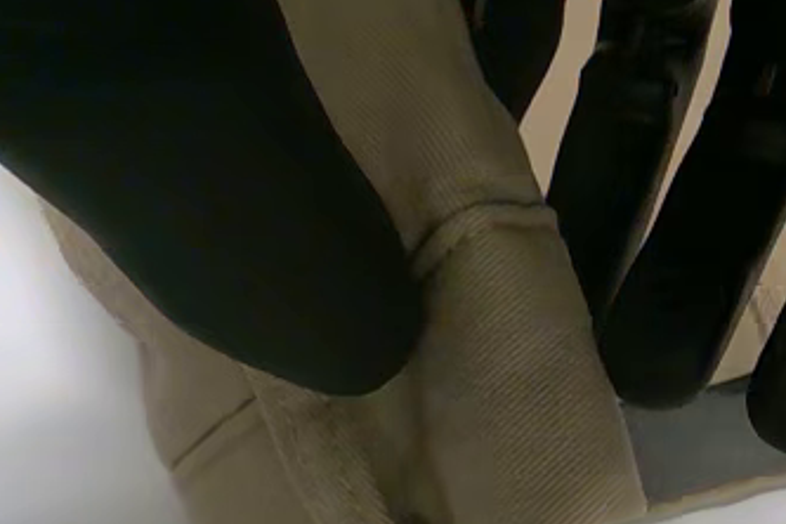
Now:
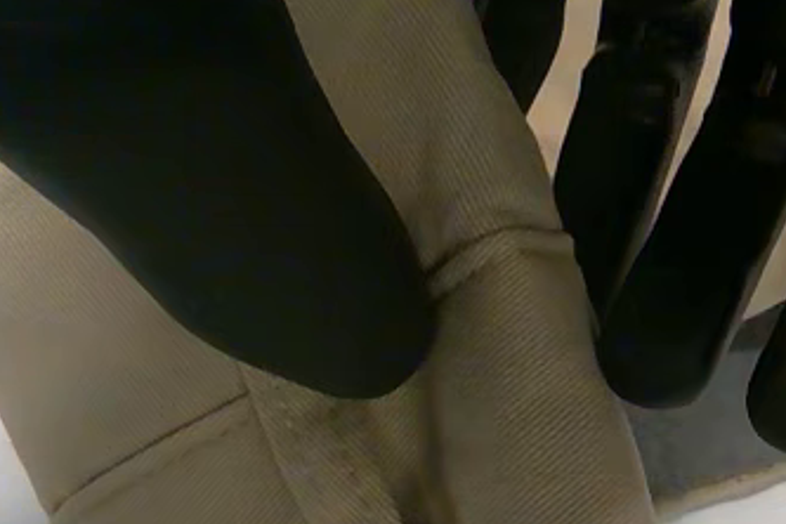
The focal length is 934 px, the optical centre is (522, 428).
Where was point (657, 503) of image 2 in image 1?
[651, 502]
